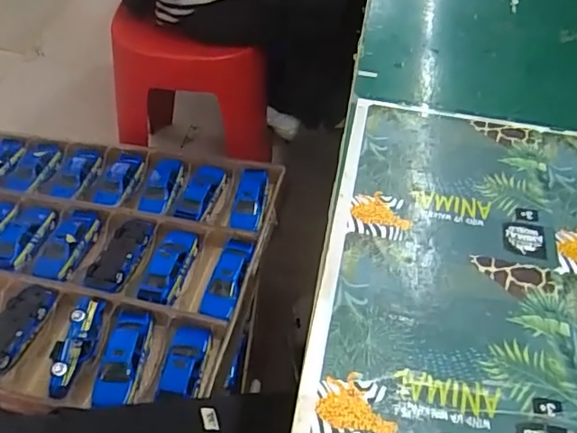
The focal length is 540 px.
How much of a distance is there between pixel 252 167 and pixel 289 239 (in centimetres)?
36.0

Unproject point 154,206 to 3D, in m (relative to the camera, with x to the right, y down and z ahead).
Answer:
(-0.219, -0.018, 0.879)

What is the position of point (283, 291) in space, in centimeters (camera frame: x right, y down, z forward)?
(-1.1, 16.6, 121.2)

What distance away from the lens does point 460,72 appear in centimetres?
49.1

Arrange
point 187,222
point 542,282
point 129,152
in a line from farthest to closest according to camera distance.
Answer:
1. point 129,152
2. point 187,222
3. point 542,282

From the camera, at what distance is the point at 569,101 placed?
1.566ft

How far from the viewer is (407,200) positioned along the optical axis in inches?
15.51

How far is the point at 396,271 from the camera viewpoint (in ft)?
1.177

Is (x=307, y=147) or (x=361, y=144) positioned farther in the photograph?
(x=307, y=147)

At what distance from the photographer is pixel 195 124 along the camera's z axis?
1.492 m

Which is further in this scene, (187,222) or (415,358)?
(187,222)

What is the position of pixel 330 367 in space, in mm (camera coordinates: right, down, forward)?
(24, 87, 317)

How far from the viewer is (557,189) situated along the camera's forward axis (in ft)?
1.324

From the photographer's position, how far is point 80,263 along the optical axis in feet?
2.654

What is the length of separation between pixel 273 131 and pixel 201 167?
306 millimetres

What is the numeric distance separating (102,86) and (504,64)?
1.518m

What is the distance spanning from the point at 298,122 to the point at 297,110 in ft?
0.123

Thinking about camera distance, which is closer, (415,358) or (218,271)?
(415,358)

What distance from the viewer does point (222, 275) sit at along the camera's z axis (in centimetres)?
78.0

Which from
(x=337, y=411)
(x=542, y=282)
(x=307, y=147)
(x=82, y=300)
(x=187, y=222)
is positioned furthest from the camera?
(x=307, y=147)

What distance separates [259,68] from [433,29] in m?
0.570

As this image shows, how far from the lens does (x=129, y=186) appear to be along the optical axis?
0.920 m

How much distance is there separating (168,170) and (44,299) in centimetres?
32.6
